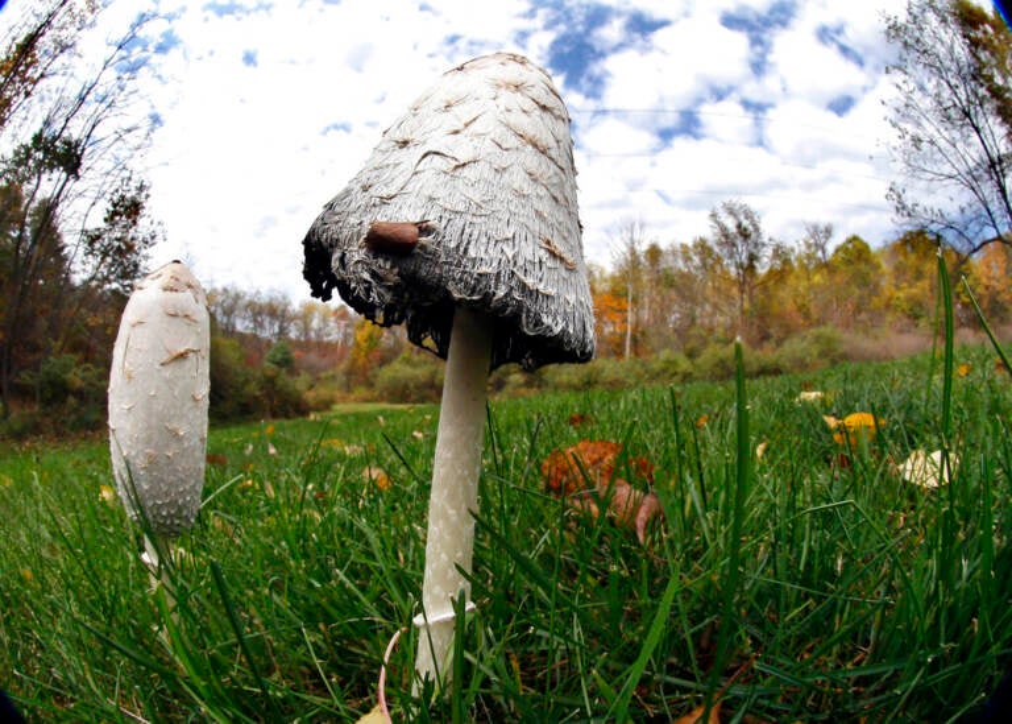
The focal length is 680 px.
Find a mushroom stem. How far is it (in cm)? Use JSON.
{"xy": [455, 489], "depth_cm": 22.3}
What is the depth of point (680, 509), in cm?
27.2
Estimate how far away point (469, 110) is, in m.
0.209
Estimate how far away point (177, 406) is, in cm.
26.1
